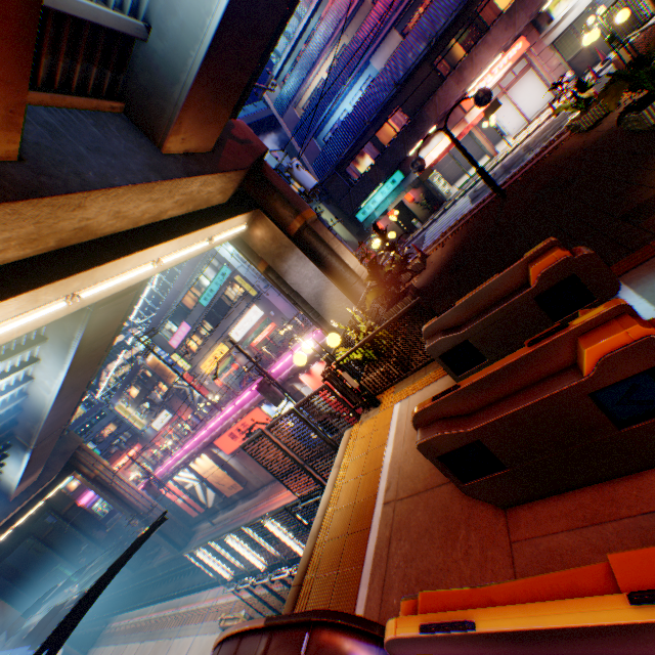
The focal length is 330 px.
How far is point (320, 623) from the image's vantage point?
248 centimetres

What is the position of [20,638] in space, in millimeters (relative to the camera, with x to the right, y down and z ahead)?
(-17505, 17739, 18703)

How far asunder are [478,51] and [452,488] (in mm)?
23192

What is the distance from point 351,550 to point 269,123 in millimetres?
59865

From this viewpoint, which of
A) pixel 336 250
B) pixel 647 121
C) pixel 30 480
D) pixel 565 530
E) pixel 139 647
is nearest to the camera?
pixel 565 530

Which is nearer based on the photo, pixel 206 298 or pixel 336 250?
pixel 336 250

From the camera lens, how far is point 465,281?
27.4 feet

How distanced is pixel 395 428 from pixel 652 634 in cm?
463

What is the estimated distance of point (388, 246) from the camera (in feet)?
41.7

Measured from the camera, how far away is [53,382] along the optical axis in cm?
1510

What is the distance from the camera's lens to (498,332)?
4121mm

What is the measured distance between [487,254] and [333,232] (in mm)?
9431

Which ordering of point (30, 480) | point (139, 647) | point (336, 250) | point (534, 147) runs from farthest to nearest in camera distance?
point (30, 480), point (139, 647), point (534, 147), point (336, 250)

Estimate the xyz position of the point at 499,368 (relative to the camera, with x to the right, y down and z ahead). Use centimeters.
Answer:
(142, 34, 269)

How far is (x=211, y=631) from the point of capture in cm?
1733

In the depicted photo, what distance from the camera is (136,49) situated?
7.23 metres

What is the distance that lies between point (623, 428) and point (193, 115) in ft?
32.2

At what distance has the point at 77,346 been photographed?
1320cm

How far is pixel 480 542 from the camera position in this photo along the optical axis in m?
3.06

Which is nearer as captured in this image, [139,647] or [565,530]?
[565,530]

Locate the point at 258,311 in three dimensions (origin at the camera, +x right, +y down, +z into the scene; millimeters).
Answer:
(-6855, -1574, 32500)

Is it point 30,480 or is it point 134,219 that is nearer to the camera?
point 134,219

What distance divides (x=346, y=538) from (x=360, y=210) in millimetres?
23557
